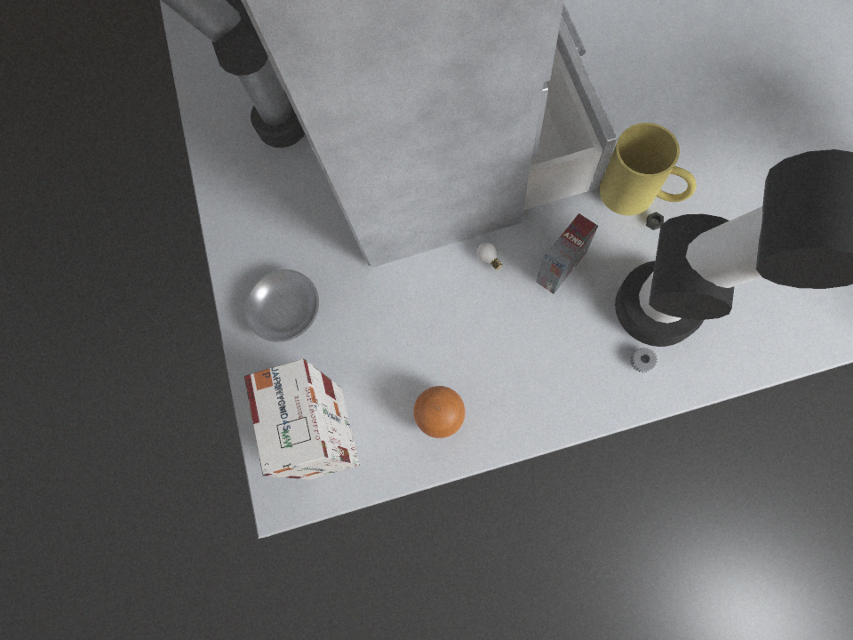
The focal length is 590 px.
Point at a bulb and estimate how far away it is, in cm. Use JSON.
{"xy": [489, 255], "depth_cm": 75.5}
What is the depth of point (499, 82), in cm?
50.1
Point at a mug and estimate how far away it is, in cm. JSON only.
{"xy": [645, 158], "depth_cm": 76.3}
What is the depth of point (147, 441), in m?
1.574
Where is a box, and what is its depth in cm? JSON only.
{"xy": [299, 422], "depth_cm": 56.4}
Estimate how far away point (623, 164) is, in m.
0.690
